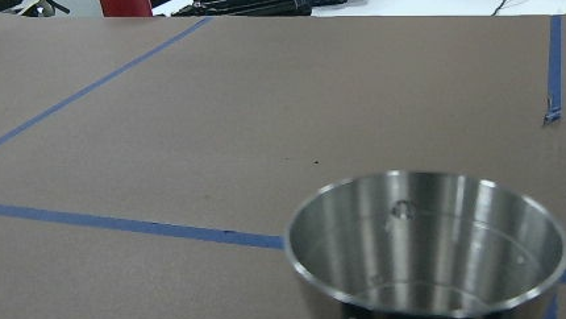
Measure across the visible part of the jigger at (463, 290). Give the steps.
True size ≈ 7.4 cm
Opposite edges: (302, 290), (556, 290)
Size in the image = 556 − 302 = 254 px
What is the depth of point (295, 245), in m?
0.200
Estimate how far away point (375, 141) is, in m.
0.413
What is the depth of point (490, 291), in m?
0.215
